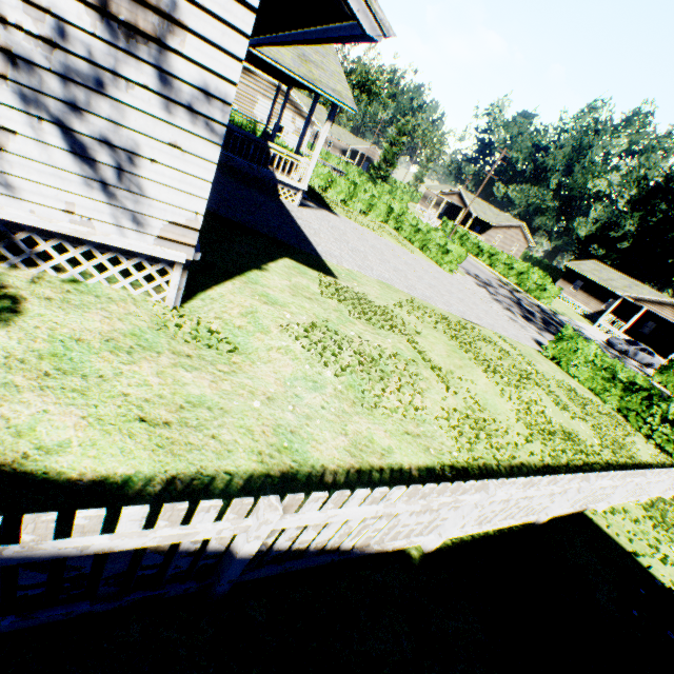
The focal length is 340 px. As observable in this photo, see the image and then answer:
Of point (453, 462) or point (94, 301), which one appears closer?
point (94, 301)

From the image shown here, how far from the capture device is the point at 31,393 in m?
3.28

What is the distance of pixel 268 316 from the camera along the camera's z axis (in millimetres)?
5980

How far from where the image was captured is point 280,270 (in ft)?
26.1

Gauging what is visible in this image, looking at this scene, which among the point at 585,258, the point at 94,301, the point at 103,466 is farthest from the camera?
the point at 585,258

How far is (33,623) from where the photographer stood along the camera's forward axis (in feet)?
6.55

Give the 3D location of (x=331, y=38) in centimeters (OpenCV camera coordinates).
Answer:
(-8, -405, 457)

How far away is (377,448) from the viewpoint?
16.6 ft

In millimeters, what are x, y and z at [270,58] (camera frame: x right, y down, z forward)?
(-2226, -9273, 11219)

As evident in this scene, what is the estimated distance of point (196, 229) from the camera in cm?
477

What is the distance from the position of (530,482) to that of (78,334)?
18.5ft

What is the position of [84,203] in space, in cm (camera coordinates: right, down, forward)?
(-310, -164, 414)

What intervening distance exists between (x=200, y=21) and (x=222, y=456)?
460 cm

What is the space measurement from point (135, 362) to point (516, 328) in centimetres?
2204

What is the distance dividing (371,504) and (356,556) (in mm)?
963

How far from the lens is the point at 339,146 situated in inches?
2943

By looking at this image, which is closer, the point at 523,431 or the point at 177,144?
the point at 177,144

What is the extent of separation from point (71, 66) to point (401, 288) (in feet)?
36.0

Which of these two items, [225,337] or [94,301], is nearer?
[94,301]

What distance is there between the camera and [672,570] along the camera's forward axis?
611 cm

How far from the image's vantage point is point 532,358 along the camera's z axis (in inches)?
658

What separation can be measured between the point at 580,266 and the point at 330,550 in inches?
2268

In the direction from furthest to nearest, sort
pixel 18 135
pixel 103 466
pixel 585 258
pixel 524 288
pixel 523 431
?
pixel 585 258
pixel 524 288
pixel 523 431
pixel 18 135
pixel 103 466
